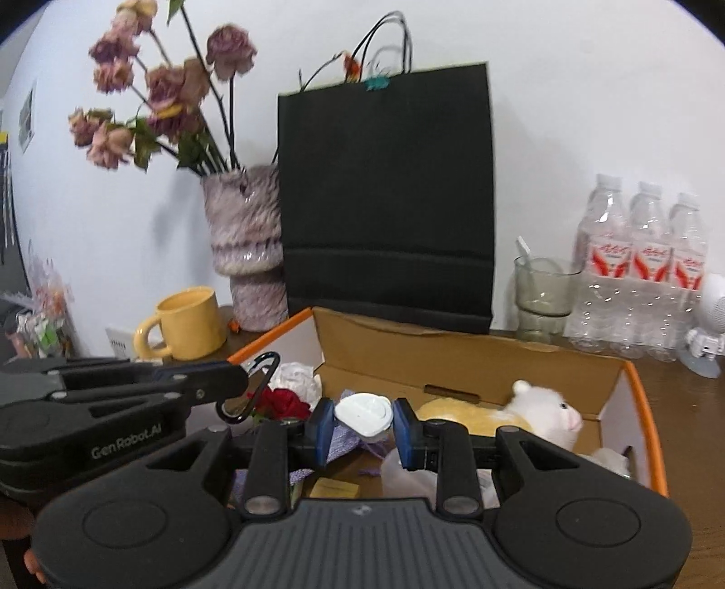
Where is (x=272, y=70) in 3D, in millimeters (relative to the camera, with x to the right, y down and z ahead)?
(-146, -411, 410)

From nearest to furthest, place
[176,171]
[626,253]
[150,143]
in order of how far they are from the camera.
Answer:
[626,253] → [150,143] → [176,171]

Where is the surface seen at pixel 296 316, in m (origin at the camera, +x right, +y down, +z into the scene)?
(-0.071, -0.010, 0.350)

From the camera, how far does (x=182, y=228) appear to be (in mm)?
630

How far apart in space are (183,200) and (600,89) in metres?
0.755

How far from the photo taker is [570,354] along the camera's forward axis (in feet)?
0.828

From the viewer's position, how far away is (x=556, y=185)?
0.351m

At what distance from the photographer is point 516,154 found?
355 millimetres

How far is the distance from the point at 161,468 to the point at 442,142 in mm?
333

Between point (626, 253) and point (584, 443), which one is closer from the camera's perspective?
point (584, 443)

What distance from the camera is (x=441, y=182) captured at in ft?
1.005

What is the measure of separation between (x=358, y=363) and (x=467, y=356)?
0.122 m

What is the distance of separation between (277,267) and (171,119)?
251 millimetres

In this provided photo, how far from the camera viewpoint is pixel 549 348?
0.857 feet

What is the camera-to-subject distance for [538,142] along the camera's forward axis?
336 mm

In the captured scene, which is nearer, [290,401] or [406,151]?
[290,401]

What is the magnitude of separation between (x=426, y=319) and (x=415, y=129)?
0.675ft

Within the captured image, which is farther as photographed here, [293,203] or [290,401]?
[293,203]

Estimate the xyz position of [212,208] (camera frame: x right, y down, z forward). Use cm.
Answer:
(-20.7, -16.2, 40.9)

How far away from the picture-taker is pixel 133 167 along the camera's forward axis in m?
0.616

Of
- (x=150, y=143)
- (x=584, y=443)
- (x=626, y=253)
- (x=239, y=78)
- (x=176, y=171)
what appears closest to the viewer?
(x=584, y=443)

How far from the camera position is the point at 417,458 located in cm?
9.2

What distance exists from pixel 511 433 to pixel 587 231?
0.361m
